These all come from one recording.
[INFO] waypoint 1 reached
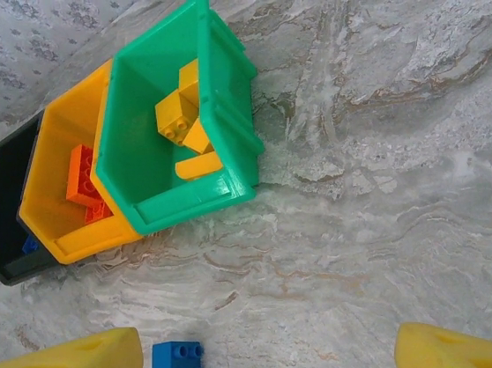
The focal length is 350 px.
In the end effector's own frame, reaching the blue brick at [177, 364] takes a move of 2.5 inches left, 5.3 inches down and 4.3 inches forward.
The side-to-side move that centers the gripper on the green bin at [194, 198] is 2.2 inches left.
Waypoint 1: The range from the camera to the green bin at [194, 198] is 10.6 inches.
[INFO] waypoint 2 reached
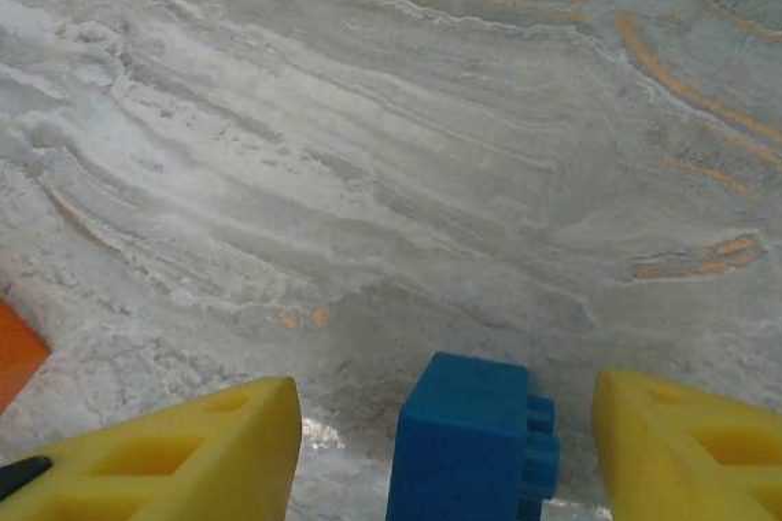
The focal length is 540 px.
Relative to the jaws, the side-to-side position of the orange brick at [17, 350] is 3.8 inches left.
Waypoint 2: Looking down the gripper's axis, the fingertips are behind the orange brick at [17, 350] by 1.0 inches.
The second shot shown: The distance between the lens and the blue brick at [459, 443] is 3.1 inches.
